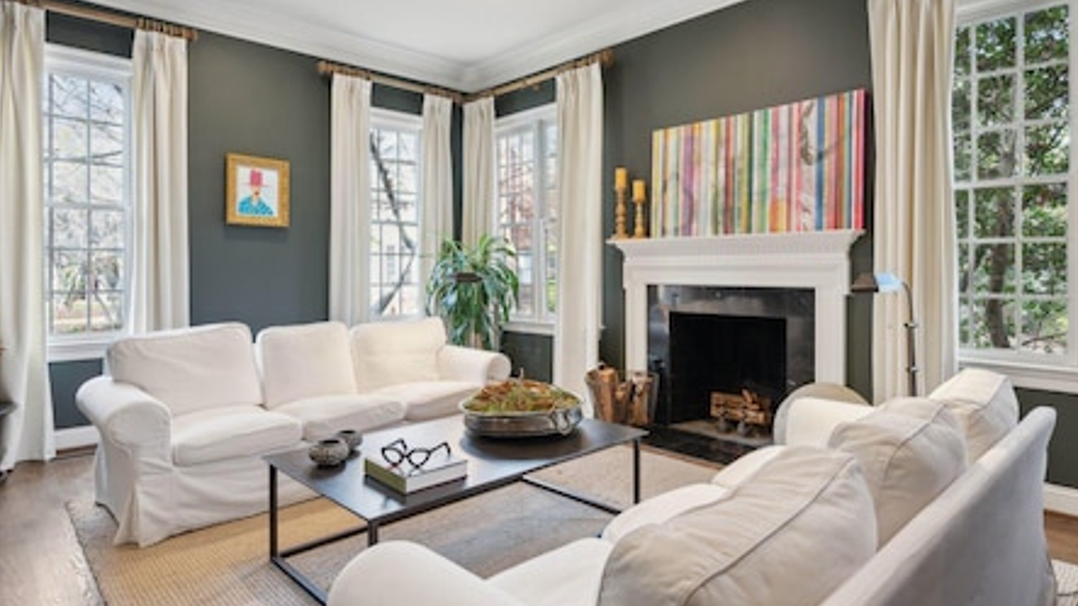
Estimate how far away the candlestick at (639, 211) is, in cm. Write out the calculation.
Endpoints: (639, 178), (640, 238)
True span ≈ 40.6 cm
Span in pixels = √((640 - 639)² + (238 - 178)²) = 60 px
Focal length ≈ 680 px
Depth = focal length × true span / span in pixels = 680 × 40.6 / 60 = 460.1 cm
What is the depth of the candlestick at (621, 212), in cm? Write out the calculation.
Endpoints: (621, 189), (620, 238)
True span ≈ 34.4 cm
Span in pixels = √((621 - 620)² + (238 - 189)²) = 49 px
Depth = focal length × true span / span in pixels = 680 × 34.4 / 49 = 477.4 cm
